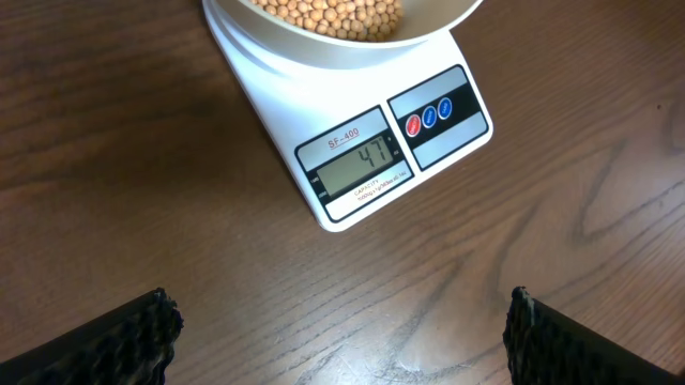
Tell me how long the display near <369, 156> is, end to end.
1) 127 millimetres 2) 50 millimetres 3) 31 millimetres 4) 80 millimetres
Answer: 2
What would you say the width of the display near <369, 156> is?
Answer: 18 millimetres
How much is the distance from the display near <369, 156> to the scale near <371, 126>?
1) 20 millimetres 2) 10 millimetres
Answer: 1
